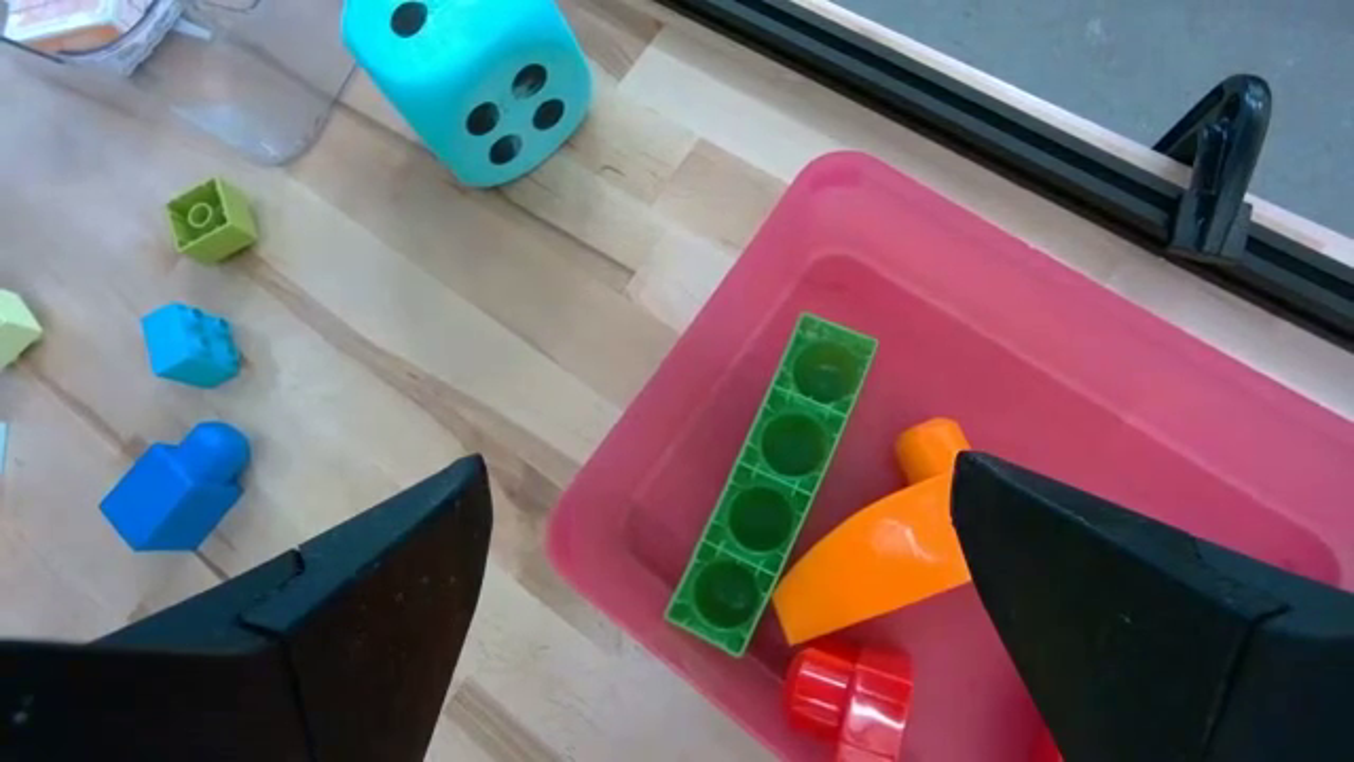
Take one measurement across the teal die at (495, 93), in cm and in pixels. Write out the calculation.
Actual size ≈ 9.1 cm
Opposite edges: (383, 93), (589, 93)
Apparent size = 589 − 383 = 206 px
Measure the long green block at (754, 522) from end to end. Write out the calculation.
Actual size ≈ 12.6 cm
Opposite edges: (702, 638), (843, 328)
Apparent size = √((843 − 702)² + (638 − 328)²) = 341 px
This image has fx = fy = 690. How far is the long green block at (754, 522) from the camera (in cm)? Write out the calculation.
Distance from the camera = focal length × actual size / apparent size = 690 × 12.6 / 341 = 25.5 cm
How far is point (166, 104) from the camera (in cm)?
39.6
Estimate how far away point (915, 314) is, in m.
0.30
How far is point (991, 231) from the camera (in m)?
0.26
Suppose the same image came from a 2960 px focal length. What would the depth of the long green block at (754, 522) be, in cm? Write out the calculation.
Distance from the camera = focal length × actual size / apparent size = 2960 × 12.6 / 341 = 109.4 cm
